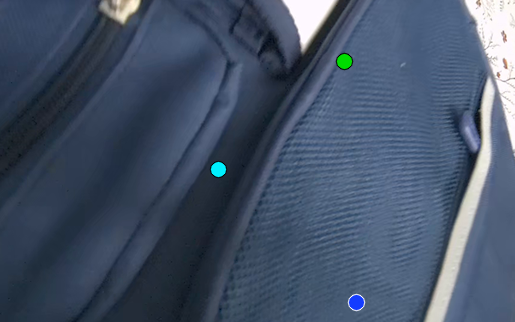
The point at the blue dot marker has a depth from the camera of 142 millimeters.
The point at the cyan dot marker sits 145 millimeters from the camera.
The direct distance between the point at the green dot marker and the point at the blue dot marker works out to 87 millimeters.
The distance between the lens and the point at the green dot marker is 161 millimeters.
